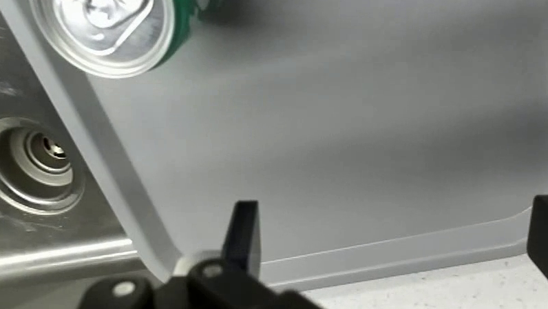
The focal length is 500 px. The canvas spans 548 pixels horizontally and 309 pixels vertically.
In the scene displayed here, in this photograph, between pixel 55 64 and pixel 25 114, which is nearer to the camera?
pixel 55 64

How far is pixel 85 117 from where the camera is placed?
0.32 m

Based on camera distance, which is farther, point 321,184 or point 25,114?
point 25,114

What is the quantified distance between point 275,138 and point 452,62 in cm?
11.7

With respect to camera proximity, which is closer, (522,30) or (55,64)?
(522,30)

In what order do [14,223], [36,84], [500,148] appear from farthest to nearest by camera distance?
[14,223]
[36,84]
[500,148]

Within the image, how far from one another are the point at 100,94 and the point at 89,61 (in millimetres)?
131

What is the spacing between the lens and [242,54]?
0.30 m

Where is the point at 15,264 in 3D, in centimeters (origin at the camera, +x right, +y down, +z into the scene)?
(-29.1, 12.4, 58.4)

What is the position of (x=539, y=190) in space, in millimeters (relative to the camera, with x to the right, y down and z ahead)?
(171, 23, 314)

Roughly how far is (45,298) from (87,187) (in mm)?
126

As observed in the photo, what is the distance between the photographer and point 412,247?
341 mm

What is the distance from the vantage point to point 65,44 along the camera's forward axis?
0.20 metres

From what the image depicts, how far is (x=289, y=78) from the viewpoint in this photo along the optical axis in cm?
30.3

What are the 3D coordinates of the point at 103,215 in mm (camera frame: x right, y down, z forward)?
(-184, 66, 554)

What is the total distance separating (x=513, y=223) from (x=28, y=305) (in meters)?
0.49

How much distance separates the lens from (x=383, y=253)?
1.137ft

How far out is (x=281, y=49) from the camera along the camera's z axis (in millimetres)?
294

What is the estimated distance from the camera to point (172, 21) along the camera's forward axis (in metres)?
0.19

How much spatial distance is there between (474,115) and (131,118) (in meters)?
0.22

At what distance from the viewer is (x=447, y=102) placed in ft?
0.97

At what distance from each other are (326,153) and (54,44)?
0.581 ft

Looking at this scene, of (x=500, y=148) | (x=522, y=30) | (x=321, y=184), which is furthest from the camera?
(x=321, y=184)
